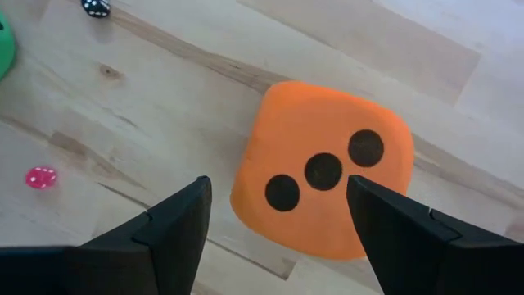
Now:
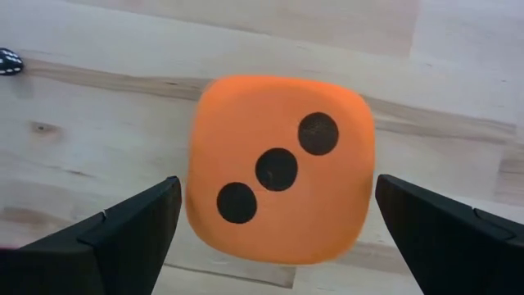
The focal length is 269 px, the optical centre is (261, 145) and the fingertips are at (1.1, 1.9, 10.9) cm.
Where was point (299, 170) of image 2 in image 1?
[342, 175]
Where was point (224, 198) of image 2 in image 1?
[272, 187]
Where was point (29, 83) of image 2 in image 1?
[110, 29]
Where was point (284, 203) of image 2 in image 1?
[323, 202]
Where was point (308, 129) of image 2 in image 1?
[357, 143]
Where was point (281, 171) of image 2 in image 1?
[326, 174]
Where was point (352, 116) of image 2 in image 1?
[398, 140]
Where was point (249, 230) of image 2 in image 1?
[287, 219]
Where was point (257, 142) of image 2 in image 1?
[312, 145]
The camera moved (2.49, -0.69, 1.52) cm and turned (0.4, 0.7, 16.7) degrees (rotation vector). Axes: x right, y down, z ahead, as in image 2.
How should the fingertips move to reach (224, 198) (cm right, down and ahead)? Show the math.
In image 1: (272, 187)
Lens distortion: small
Corrected for the turn = (272, 187) rotated by (-0.4, -0.7, -16.7) degrees = (281, 184)
Shift in x = 281 - 224 = 57 px
Pixels from centre = 281 - 261 = 20 px
Depth = (focal length × move right - pixels from centre × move ahead) / shift = (269 × 2.49 - 20 × 1.52) / 57 = (669.81 - 30.4) / 57 = 639.41 / 57 = 11.2 cm
Right of the camera = (x - centre x) × depth / focal length = (224 - 261) × 11.2 / 269 = -1.5 cm
Down from the camera = (y - centre y) × depth / focal length = (198 - 145) × 11.2 / 269 = 2.2 cm
From the fingertips = (right, down, depth) - fingertips = (-1.5, 2.2, 11.2) - (1.1, 1.9, 10.9) = (-2.6, 0.3, 0.3) cm
Between the fingers? maybe
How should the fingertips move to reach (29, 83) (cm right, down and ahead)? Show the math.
In image 1: (110, 29)
Lens distortion: small
Corrected for the turn = (110, 29) rotated by (-0.4, -0.7, -16.7) degrees = (79, 79)
Shift in x = 79 - 29 = 50 px
Pixels from centre = 79 - 261 = -182 px
Depth = (focal length × move right - pixels from centre × move ahead) / shift = (269 × 2.49 - (-182) × 1.52) / 50 = (669.81 - (-276.64)) / 50 = 946.45 / 50 = 18.9 cm
Right of the camera ≈ -16.5 cm
Down from the camera ≈ -4.4 cm
From the fingertips = (right, down, depth) - fingertips = (-16.5, -4.4, 18.9) - (1.1, 1.9, 10.9) = (-17.6, -6.3, 8.0) cm
Between the fingers? no
